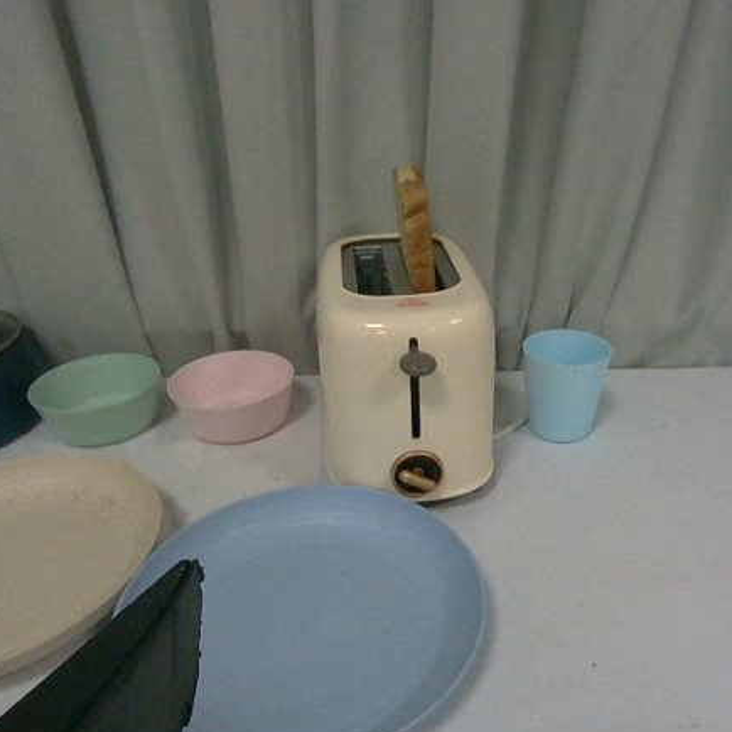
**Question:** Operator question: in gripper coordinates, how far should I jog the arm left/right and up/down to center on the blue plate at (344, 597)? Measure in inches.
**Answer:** Left: 1.7 in / down: 10.1 in.

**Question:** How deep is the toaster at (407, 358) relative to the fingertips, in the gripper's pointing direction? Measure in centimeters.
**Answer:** 33.3 cm.

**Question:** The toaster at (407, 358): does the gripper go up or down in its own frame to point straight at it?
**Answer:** Down.

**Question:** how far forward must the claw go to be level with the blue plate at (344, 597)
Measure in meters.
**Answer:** 0.245 m.

